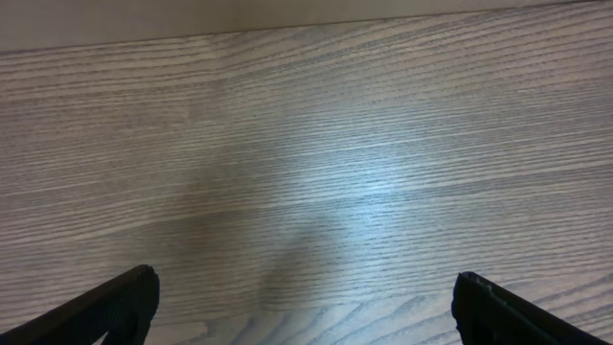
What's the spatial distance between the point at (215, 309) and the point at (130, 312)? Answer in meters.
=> Approx. 0.198 meters.
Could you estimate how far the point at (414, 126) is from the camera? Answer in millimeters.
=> Approx. 286 millimeters.
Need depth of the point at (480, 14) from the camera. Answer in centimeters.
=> Approx. 30.1 centimeters.
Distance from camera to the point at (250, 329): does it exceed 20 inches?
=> No.
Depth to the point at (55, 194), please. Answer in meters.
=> Approx. 0.268 meters.
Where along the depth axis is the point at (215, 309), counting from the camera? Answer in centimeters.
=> Approx. 26.2 centimeters.
